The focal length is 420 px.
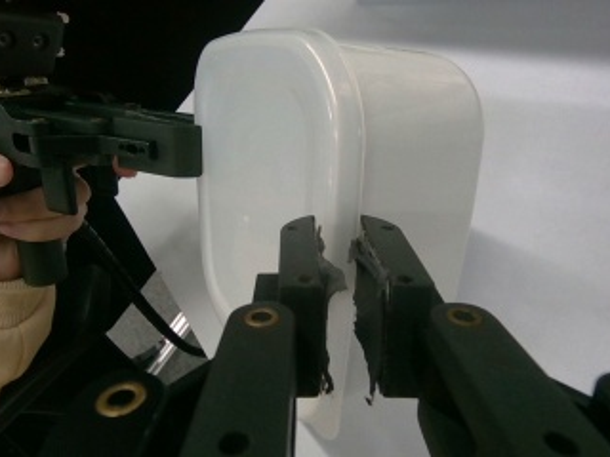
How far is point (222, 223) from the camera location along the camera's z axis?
199mm

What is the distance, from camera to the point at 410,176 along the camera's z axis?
132 millimetres

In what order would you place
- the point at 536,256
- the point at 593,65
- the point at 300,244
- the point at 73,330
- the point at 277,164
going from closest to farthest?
the point at 300,244 < the point at 277,164 < the point at 536,256 < the point at 593,65 < the point at 73,330

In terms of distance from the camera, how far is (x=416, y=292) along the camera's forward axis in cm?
7.4

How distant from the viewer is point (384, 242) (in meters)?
0.09

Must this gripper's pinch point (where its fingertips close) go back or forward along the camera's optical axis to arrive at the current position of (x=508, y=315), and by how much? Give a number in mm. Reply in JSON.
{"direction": "forward", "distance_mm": 58}

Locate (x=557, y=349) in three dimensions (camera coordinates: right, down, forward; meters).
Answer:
(0.094, 0.045, 0.154)

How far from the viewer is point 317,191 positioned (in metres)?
0.12

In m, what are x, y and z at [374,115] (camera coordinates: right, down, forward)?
(0.019, -0.032, 0.116)

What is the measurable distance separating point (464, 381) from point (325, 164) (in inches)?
2.73

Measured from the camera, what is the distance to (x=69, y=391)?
39.5cm

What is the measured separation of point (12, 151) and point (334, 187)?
0.16 meters

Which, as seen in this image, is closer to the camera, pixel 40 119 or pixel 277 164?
pixel 277 164

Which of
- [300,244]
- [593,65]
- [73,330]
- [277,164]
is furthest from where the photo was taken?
[73,330]

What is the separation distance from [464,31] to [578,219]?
153 mm

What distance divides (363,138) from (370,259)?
0.111 feet

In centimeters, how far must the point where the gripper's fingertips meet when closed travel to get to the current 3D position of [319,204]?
1.6

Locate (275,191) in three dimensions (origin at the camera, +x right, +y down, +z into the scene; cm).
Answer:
(-1.1, -1.4, 15.9)

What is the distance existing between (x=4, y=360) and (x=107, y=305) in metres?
0.10

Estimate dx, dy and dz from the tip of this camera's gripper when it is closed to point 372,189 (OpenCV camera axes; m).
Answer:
(0.012, -0.018, 0.009)

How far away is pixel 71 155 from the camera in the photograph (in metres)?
0.18

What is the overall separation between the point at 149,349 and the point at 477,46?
58.92 inches

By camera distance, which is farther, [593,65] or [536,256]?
[593,65]

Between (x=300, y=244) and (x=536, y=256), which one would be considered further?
(x=536, y=256)

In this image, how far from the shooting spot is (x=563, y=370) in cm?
15.0

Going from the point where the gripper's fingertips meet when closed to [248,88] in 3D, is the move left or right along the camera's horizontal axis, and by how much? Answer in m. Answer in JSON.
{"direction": "left", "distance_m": 0.030}

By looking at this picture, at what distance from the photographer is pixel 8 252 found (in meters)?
0.25
